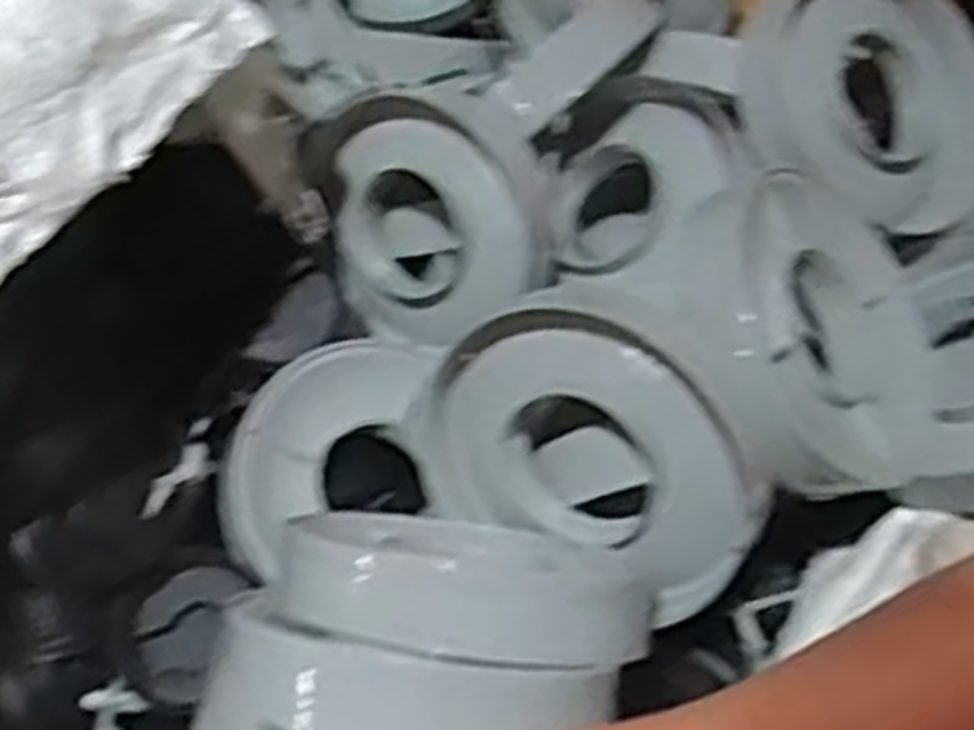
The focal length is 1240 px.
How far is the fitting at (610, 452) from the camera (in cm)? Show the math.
Edge pixels: (436, 371), (758, 536)
True size: about 17.3 cm
Size in pixels = sqrt((758 - 436)^2 + (536 - 371)^2) = 362 px
Depth = focal length * true size / size in pixels = 1240 * 17.3 / 362 = 59.3 cm
